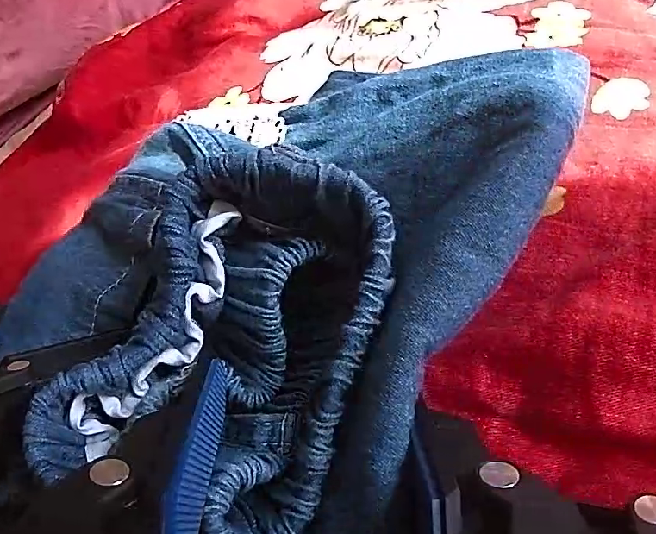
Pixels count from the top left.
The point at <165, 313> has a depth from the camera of 12.2 cm.
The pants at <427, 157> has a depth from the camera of 14.3 cm.
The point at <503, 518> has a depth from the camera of 7.0 cm.
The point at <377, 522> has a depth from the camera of 10.0 cm.
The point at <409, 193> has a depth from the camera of 13.8 cm.
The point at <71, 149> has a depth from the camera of 35.7 cm.
